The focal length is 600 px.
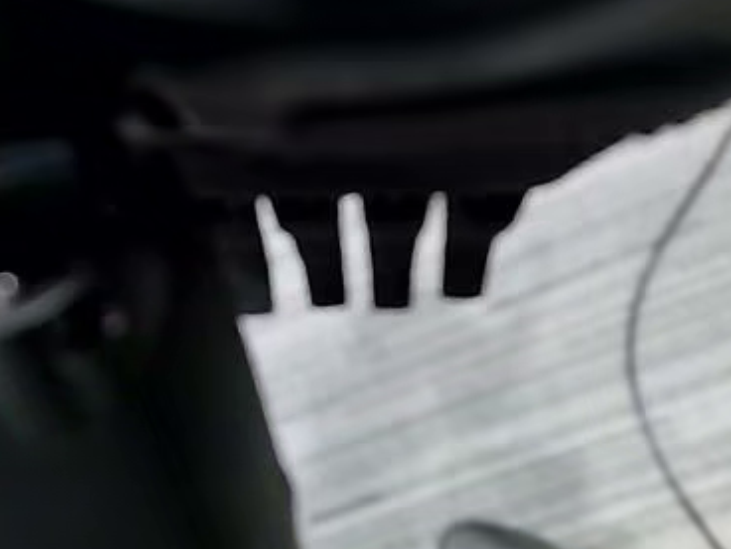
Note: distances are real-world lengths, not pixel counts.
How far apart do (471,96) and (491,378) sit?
0.571 meters

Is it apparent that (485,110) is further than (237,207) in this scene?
No

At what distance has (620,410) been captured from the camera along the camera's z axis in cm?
57.3

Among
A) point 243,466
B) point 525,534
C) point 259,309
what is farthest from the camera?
point 525,534

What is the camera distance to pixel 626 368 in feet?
1.895

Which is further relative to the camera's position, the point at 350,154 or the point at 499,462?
the point at 499,462

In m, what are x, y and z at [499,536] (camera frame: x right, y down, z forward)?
(0.123, 0.241, 0.537)

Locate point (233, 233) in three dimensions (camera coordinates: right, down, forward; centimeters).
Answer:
(-2.4, -0.7, 11.2)

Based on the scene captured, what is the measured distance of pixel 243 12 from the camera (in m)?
0.051

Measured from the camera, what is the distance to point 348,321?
25.46 inches

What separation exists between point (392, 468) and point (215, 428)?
0.568 meters

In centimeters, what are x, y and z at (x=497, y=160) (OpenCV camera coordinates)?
(1.5, -1.3, 7.0)

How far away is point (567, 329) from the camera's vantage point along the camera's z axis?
1.949 feet

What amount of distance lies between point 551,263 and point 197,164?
22.67 inches

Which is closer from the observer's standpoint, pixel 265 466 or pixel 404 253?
pixel 265 466

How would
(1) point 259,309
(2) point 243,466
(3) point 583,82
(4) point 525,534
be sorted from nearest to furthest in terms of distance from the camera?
(3) point 583,82 < (2) point 243,466 < (1) point 259,309 < (4) point 525,534

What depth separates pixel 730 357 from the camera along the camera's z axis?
56.3 cm

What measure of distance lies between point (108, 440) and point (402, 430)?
57.1 cm

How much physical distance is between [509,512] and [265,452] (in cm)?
56.0

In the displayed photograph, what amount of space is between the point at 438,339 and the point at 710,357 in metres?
0.264

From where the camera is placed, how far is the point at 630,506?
1.839ft

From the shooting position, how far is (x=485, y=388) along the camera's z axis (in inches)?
23.72

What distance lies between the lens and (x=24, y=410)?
65 millimetres
